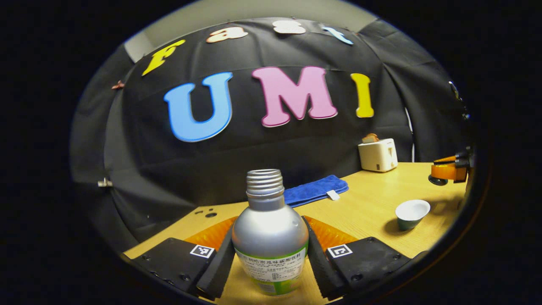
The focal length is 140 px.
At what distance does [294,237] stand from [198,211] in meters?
0.559

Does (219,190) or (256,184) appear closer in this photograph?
(256,184)

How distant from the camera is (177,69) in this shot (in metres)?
0.371

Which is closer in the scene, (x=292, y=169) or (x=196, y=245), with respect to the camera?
(x=196, y=245)

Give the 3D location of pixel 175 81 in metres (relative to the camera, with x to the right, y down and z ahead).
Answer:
(-0.399, -0.346, 0.386)

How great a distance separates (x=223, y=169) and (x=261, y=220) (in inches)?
17.39

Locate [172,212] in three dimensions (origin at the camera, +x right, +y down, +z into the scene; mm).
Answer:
(-440, 293, 436)

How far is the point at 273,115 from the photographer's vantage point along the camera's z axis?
1.530 feet

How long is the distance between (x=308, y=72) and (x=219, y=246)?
0.620 metres

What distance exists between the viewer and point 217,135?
45.8cm

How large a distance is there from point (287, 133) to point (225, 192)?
1.183 ft

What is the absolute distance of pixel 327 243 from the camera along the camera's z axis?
0.071 meters

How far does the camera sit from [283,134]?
1.605ft

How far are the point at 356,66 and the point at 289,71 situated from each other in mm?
417

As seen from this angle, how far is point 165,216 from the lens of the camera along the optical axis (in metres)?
0.392

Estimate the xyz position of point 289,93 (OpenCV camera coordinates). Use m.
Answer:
(0.071, -0.254, 0.453)

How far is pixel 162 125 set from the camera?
414 mm

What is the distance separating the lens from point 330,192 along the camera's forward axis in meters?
0.394

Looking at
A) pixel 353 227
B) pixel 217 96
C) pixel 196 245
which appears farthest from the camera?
pixel 217 96

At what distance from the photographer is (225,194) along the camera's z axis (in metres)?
0.512

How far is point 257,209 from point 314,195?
37.6 cm

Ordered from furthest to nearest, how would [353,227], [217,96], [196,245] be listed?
[217,96] → [353,227] → [196,245]
